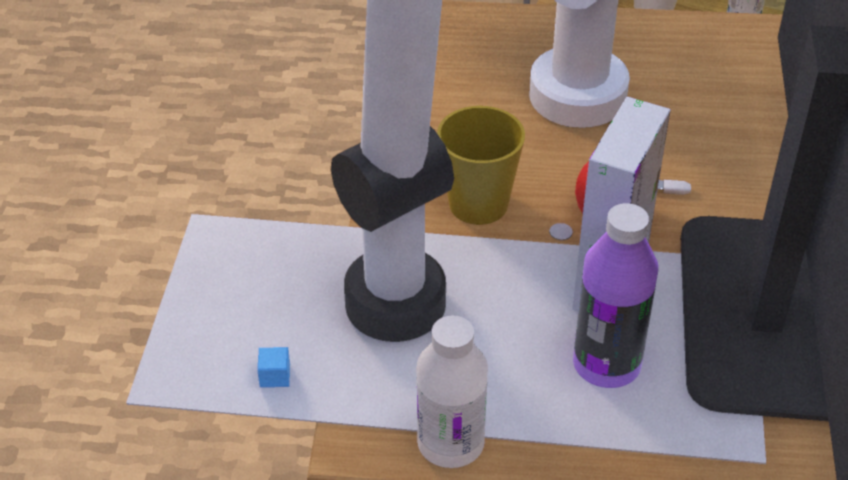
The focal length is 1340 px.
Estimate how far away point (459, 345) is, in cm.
94.5
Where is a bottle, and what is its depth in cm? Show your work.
Pixel: (451, 395)
Edges: (417, 392), (486, 392)
Size in pixels = 486 - 417 = 69 px
Real size: about 5.1 cm
Depth = focal length * real size / size in pixels = 1340 * 5.1 / 69 = 99.0 cm
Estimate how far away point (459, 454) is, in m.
1.016
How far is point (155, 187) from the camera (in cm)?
217.1
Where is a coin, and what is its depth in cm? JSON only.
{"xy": [561, 231], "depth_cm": 121.0}
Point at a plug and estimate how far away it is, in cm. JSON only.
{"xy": [674, 187], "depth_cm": 124.2}
